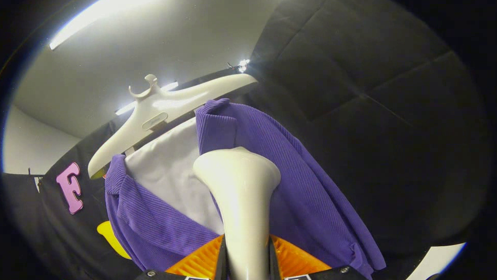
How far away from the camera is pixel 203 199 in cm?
18.5

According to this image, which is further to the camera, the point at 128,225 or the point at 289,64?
the point at 289,64

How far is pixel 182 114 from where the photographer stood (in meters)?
0.228

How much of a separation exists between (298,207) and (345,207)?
57 mm

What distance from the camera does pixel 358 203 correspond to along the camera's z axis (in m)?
0.661

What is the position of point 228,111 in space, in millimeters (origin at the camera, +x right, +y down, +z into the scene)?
(-22, -37, 188)

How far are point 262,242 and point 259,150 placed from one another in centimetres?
10.1

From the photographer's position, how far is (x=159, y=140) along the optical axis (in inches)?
7.83

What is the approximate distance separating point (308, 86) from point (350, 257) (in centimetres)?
76.2

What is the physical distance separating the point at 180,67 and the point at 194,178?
8.971 ft

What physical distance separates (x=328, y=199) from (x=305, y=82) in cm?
70.7

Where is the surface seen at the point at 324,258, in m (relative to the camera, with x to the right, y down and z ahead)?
(0.094, 0.157, 0.137)

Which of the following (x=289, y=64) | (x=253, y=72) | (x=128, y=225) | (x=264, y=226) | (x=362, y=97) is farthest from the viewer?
(x=253, y=72)

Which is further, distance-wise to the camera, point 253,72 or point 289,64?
point 253,72

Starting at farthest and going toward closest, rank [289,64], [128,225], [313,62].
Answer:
[289,64] → [313,62] → [128,225]

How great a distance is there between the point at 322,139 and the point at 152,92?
0.755 meters

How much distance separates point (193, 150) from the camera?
0.203 metres

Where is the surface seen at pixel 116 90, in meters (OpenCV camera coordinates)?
(-1.831, -0.907, 1.747)

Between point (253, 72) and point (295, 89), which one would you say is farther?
point (253, 72)

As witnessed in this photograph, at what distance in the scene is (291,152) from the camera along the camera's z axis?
16.6cm

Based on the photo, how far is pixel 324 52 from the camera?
0.546 metres

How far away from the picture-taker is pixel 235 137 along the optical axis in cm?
17.8

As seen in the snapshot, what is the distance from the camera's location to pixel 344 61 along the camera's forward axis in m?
0.499
